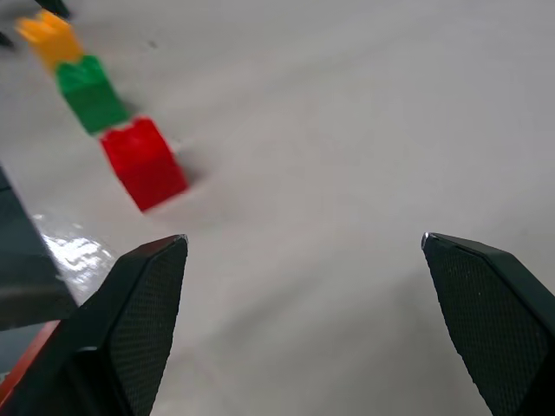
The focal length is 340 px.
**Question:** camera to the surface at (499, 258) distance pls
Answer in a sentence.
**Answer:** The picture puts the surface at (499, 258) at a depth of 2.9 in.

**Question:** camera to the surface at (492, 293) distance pls
Answer in a sentence.
**Answer:** The picture puts the surface at (492, 293) at a depth of 2.8 in.

**Question:** camera to the surface at (511, 280) distance pls
Answer in a sentence.
**Answer:** The picture puts the surface at (511, 280) at a depth of 2.6 in.

**Question:** camera to the surface at (51, 237) distance pls
Answer in a sentence.
**Answer:** The picture puts the surface at (51, 237) at a depth of 7.4 in.

**Question:** camera to the surface at (149, 360) distance pls
Answer in a sentence.
**Answer:** The picture puts the surface at (149, 360) at a depth of 2.7 in.

**Question:** camera to the surface at (200, 152) distance pls
Answer in a sentence.
**Answer:** The picture puts the surface at (200, 152) at a depth of 8.5 in.

**Question:** Under 4 in from the camera, the surface at (169, 216)? Yes or no?
**Answer:** No

